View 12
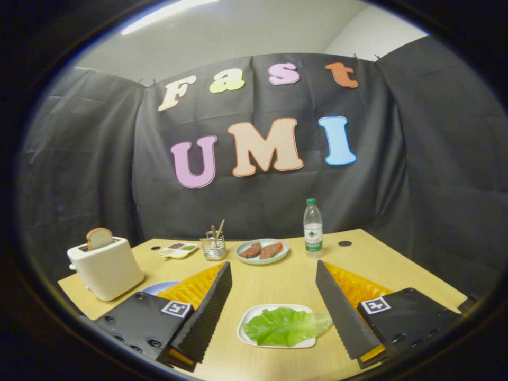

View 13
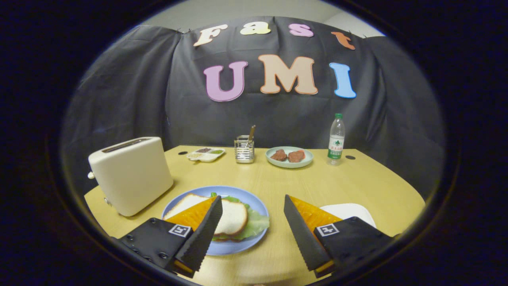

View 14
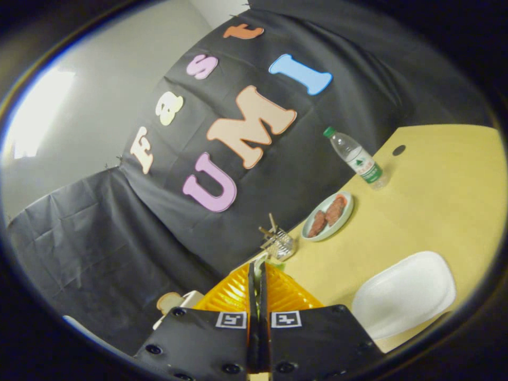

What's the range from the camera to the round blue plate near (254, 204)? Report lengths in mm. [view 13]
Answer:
253 mm.
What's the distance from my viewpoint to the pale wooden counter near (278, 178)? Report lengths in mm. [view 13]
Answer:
402 mm.
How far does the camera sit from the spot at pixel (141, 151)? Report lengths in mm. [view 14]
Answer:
1100 mm.
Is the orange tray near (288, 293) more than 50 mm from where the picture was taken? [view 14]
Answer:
Yes.
